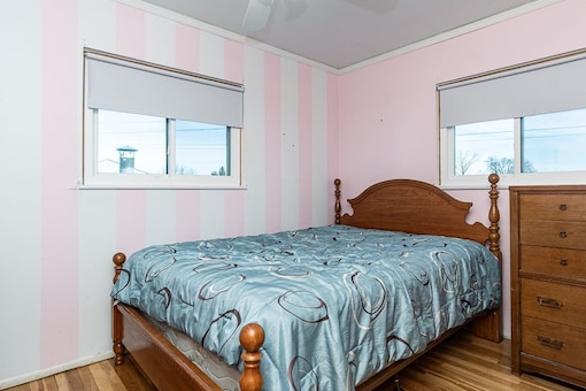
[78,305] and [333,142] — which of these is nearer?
[78,305]

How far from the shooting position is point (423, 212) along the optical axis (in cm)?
309

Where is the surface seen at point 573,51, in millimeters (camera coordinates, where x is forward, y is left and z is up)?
(2410, -1873, 957)

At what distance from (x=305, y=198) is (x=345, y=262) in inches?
72.4

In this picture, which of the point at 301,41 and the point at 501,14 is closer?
the point at 501,14

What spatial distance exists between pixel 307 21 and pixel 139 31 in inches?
48.4

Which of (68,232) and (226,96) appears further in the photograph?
(226,96)

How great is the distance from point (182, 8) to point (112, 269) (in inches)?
75.4

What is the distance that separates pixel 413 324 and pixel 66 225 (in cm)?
212

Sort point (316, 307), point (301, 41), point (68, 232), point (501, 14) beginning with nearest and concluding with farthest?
point (316, 307), point (68, 232), point (501, 14), point (301, 41)

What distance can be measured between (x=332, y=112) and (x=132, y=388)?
307cm

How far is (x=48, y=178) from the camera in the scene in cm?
227

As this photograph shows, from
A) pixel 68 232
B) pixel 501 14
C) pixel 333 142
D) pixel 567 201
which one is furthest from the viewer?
pixel 333 142

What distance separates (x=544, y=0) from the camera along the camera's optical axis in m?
2.53

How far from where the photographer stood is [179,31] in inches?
111

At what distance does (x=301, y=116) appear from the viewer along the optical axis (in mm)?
3656

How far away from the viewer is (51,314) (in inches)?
88.7

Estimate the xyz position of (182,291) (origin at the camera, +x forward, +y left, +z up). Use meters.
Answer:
(1.58, 0.48, -0.42)

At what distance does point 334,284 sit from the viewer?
145cm

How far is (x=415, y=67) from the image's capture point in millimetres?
3300

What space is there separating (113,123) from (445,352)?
282 centimetres

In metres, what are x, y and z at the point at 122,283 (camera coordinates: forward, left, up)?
(2.20, 1.02, -0.53)

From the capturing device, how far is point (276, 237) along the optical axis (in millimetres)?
2908
